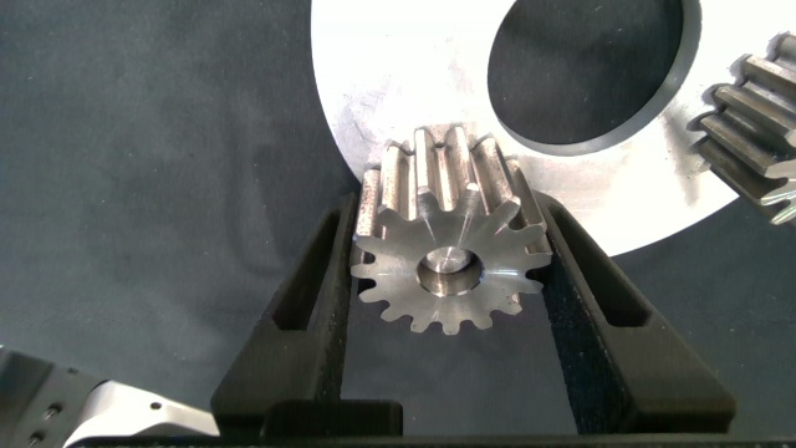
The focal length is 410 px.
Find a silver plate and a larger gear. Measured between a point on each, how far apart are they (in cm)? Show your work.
Silver plate: at (399, 50), depth ≈ 9.9 cm
Larger gear: at (452, 240), depth ≈ 9.5 cm
Gap across the image ≈ 4.8 cm
Depth gap = 9.9 − 9.5 = 0.4 cm
Distance = √(gap across the image² + depth gap²) = √(4.8² + 0.4²) = 4.8 cm
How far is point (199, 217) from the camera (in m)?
0.14
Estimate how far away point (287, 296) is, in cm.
8.3
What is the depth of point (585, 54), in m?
0.10
